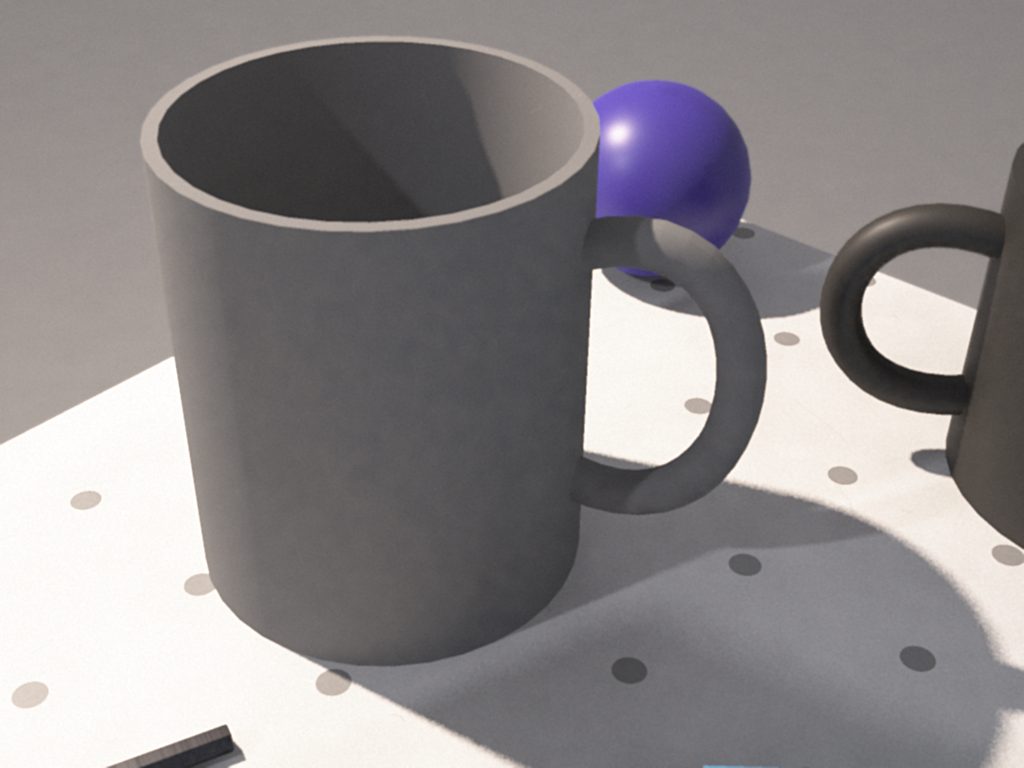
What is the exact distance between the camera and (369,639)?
0.283m

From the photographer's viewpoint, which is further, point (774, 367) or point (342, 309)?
point (774, 367)

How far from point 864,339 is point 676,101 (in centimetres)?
9.6

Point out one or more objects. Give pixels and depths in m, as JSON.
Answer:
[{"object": "mug", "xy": [991, 352], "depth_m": 0.315}]

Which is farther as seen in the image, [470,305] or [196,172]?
[196,172]

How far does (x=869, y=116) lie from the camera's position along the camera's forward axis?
2.729m

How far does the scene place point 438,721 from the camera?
0.276 meters

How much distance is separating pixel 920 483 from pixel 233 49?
9.265ft

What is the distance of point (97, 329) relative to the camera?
6.810 feet

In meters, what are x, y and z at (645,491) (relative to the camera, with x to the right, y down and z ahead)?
(0.028, 0.022, 0.290)

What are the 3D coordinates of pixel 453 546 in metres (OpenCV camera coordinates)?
(-0.011, 0.032, 0.272)

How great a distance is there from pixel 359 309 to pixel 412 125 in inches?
3.27

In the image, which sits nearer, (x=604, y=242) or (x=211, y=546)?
(x=604, y=242)

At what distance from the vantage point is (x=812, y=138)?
2.644m

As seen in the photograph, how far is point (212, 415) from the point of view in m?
0.266

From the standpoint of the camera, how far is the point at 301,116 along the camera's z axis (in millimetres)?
301

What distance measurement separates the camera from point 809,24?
3131 millimetres
